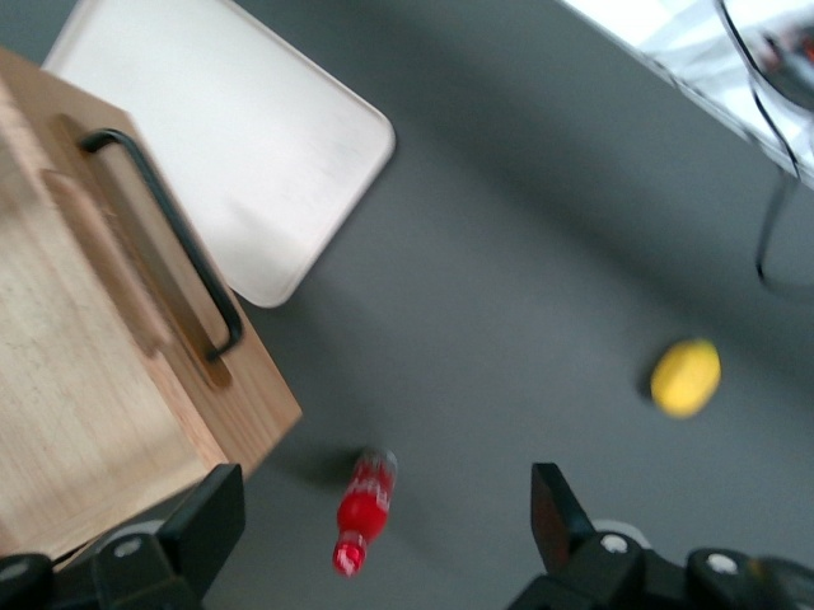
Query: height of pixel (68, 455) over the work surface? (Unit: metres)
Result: 0.212
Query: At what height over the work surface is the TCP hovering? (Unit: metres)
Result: 0.435
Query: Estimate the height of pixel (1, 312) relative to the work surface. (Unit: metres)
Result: 0.214
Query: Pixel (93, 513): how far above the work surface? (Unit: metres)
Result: 0.216
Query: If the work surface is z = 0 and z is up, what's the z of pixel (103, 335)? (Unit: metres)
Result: 0.216
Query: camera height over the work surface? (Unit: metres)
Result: 0.581
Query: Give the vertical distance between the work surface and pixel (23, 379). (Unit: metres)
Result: 0.212
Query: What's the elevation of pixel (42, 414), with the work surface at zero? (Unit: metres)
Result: 0.212
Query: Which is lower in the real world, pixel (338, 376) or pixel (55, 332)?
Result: pixel (338, 376)
